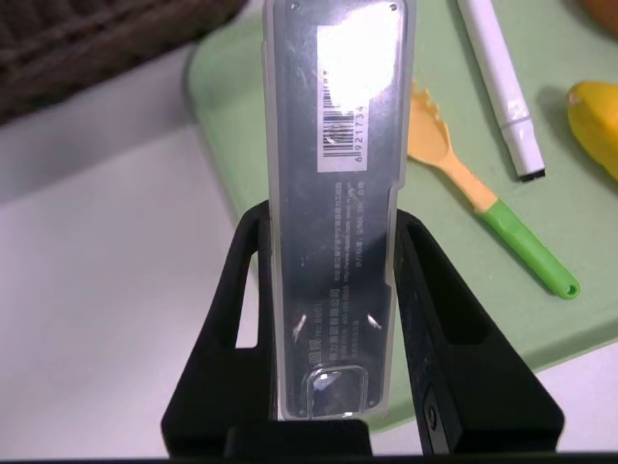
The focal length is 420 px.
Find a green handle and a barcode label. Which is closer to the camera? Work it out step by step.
Green handle: pixel (499, 216), depth ≈ 24.7 cm
Barcode label: pixel (342, 118), depth ≈ 12.5 cm
Depths: 12.5 < 24.7
Answer: barcode label
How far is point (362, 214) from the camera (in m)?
0.135
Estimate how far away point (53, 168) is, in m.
0.278
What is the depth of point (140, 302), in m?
0.275
